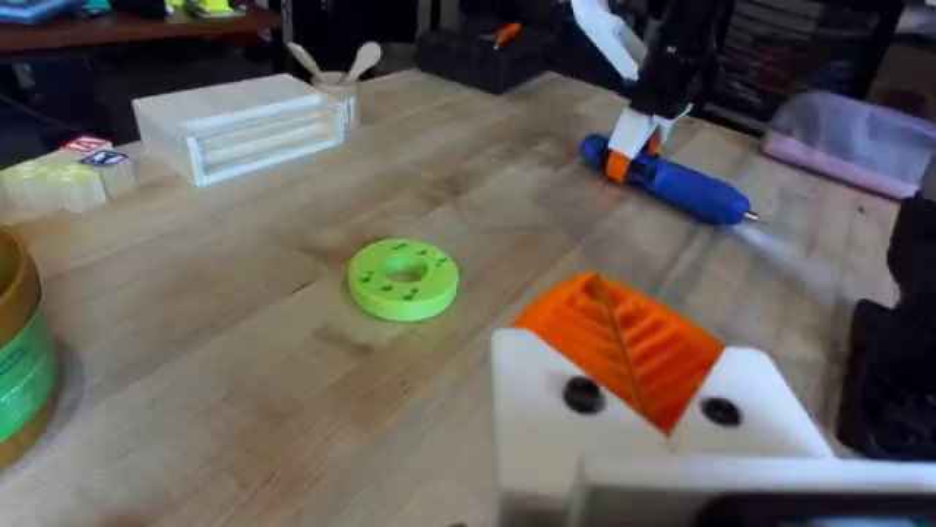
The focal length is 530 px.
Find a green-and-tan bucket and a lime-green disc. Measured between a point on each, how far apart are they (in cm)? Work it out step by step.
Green-and-tan bucket: at (27, 353), depth ≈ 27.0 cm
Lime-green disc: at (401, 270), depth ≈ 45.3 cm
Gap in the image plane ≈ 17.3 cm
Depth gap = 45.3 − 27.0 = 18.3 cm
Distance = √(gap in the image plane² + depth gap²) = √(17.3² + 18.3²) = 25.2 cm
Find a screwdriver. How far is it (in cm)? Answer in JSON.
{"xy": [699, 195], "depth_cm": 60.1}
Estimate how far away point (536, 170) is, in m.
0.665
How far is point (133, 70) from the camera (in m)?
2.736
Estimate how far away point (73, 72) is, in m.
1.276
